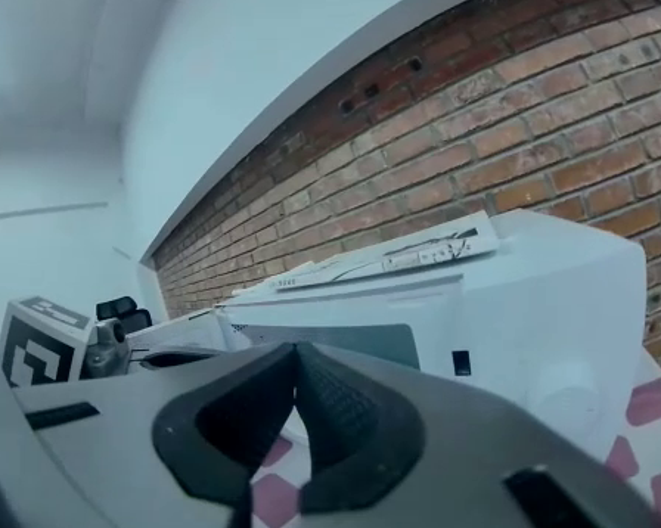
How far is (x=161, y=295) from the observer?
194.6cm

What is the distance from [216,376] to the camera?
2.53 inches

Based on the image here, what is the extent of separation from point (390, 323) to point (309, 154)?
0.572 meters

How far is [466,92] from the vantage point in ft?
1.160

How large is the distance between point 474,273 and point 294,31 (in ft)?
2.061

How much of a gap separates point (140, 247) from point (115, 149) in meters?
1.362

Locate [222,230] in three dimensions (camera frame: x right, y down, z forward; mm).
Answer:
(-504, -148, 955)

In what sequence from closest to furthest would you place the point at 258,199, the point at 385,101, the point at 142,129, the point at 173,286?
the point at 385,101
the point at 258,199
the point at 142,129
the point at 173,286

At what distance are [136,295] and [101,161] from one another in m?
1.586

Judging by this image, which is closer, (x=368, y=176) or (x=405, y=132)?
(x=405, y=132)

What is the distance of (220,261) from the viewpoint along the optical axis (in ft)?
3.367

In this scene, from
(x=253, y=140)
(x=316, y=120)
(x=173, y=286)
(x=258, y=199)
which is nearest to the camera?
(x=316, y=120)

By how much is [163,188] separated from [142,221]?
0.728m

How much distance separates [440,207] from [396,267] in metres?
0.363

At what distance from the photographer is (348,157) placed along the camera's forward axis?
1.765 feet

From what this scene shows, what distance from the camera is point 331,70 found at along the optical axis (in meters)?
0.407

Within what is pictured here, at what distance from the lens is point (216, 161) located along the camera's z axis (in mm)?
646

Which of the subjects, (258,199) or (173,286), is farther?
(173,286)

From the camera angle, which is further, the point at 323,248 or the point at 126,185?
the point at 126,185

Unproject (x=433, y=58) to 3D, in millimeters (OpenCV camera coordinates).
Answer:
(244, -441, 358)

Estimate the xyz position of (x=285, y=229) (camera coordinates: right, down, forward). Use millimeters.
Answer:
(-149, -114, 724)

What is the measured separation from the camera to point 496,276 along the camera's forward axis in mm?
109

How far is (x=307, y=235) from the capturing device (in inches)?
26.72
